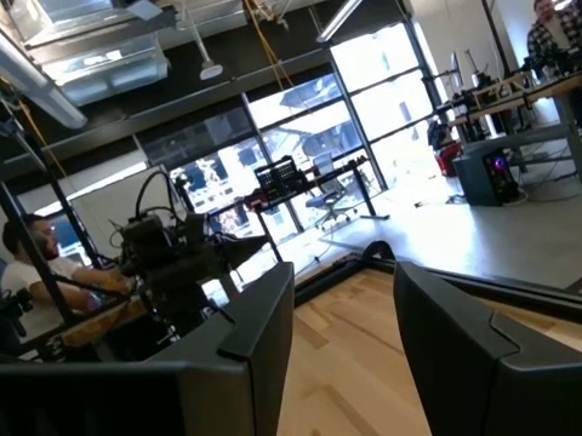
depth reading for the spot at pixel (508, 116): 3.89 meters
shallower of the spot at pixel (17, 101) and the spot at pixel (312, 63): The spot at pixel (17, 101)
estimated depth of the spot at pixel (315, 204): 4.90 meters
camera depth of the spot at pixel (273, 368): 0.07 meters
the spot at pixel (292, 29) distance from lens: 5.01 meters
